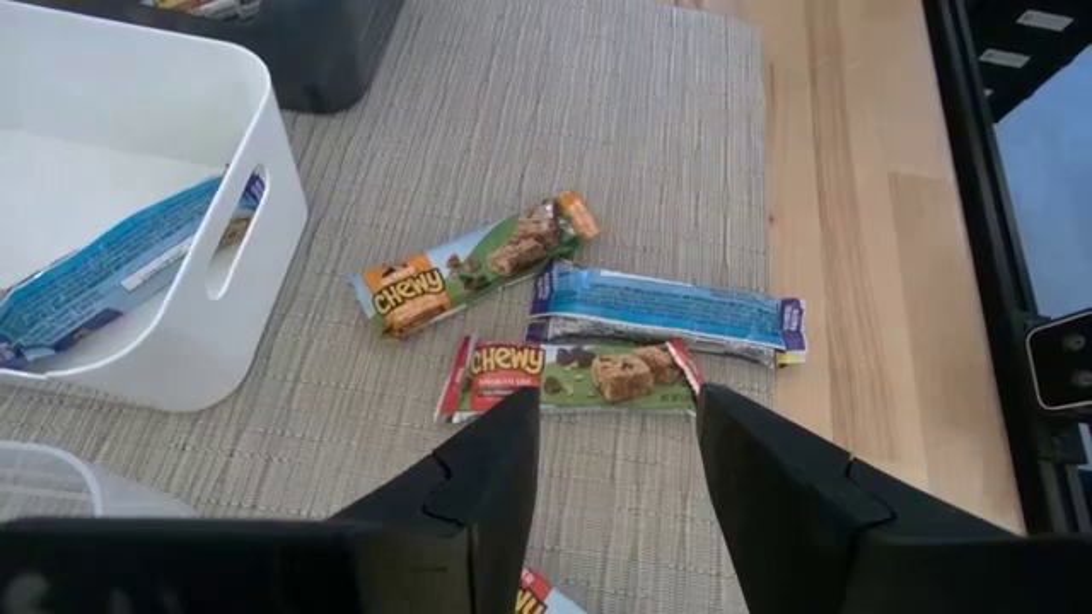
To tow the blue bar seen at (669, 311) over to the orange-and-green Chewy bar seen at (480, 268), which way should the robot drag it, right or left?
left
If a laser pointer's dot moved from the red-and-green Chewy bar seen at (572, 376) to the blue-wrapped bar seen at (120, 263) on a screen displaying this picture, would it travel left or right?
left
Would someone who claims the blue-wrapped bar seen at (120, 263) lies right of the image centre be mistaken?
yes
